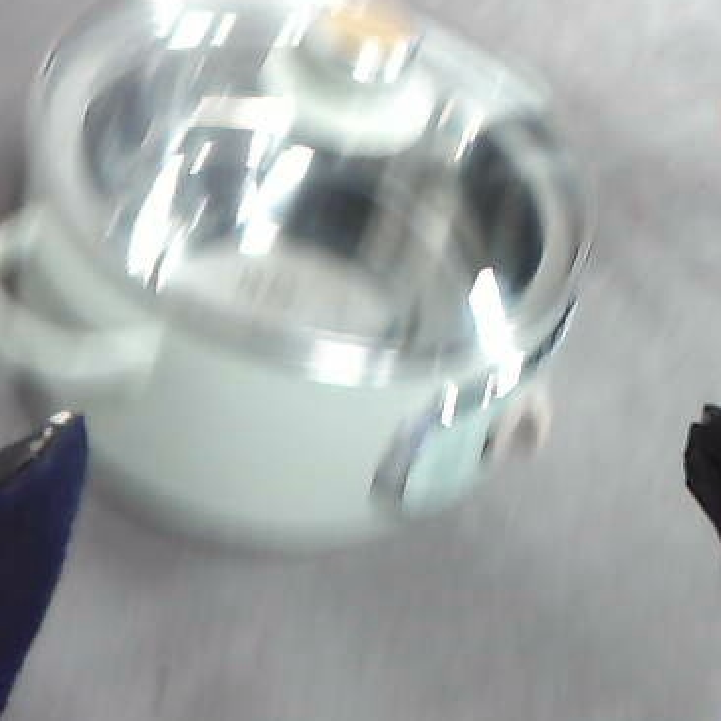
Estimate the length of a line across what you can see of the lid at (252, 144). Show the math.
True size ≈ 23.0 cm
Edges: (48, 61), (575, 277)
Size in the image = √((575 − 48)² + (277 − 61)²) = 570 px
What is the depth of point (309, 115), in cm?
35.5
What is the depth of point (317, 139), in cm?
36.8
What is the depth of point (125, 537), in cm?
38.4
